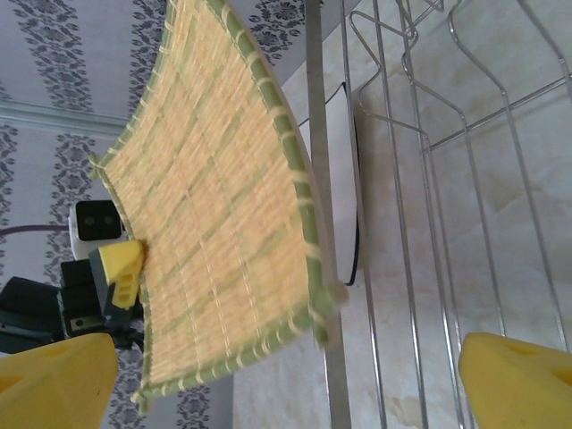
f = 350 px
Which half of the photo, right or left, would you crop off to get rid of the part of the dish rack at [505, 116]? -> right
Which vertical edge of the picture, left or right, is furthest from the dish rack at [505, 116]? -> left
